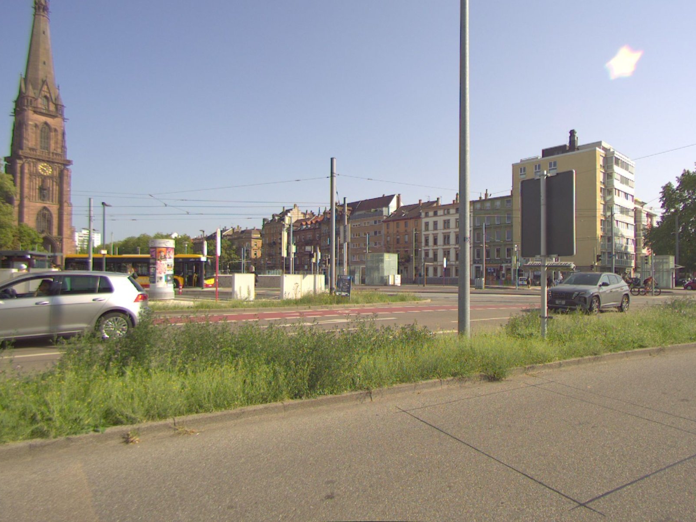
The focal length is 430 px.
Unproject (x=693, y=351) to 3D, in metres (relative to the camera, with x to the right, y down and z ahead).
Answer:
(6.26, 1.58, 7.37)

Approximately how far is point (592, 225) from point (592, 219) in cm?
101

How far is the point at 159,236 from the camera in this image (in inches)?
812

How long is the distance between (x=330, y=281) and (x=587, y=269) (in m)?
65.1

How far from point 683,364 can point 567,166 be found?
379cm

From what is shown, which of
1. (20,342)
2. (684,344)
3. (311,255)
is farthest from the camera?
(311,255)

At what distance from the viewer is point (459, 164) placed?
721cm

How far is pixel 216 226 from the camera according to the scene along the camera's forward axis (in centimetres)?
2210

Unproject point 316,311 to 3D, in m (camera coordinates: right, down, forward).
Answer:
(-1.05, 1.66, 14.64)

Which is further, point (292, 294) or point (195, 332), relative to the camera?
point (292, 294)

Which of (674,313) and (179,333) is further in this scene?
(674,313)

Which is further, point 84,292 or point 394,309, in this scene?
point 394,309

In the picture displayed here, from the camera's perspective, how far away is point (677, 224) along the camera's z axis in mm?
65700

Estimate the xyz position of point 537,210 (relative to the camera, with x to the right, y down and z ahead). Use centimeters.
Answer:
(379, -97, 836)

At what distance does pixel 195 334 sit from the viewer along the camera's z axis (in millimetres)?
6034

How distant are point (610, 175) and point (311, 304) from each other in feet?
247

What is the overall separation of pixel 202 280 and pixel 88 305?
95.5 feet

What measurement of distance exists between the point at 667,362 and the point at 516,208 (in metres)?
3.87

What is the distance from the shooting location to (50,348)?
28.2 ft

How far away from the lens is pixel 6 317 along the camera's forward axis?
8419 mm

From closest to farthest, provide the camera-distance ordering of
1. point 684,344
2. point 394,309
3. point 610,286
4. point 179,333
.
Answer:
point 179,333, point 684,344, point 394,309, point 610,286

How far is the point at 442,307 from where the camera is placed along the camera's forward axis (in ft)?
54.1

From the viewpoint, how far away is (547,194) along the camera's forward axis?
8.31 meters
